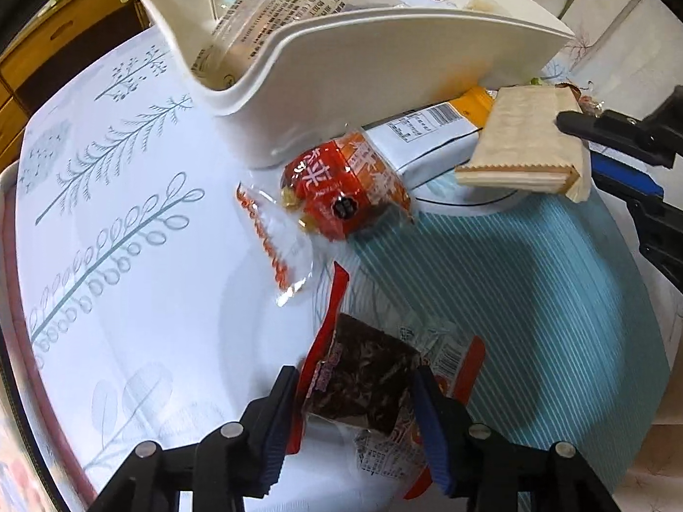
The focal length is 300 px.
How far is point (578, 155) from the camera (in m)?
0.093
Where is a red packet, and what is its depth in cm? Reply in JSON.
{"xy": [349, 189], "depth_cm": 12.0}
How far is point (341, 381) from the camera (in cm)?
10.5
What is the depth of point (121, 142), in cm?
14.4
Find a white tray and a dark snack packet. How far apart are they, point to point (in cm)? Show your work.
White tray: at (353, 67), depth ≈ 10.1 cm
Dark snack packet: at (361, 379), depth ≈ 10.8 cm
Offset across the image ≈ 13.0 cm
Depth offset = 10.8 - 10.1 = 0.7 cm
Straight-line distance = √(offset across the image² + depth offset²) = √(13.0² + 0.7²) = 13.0 cm
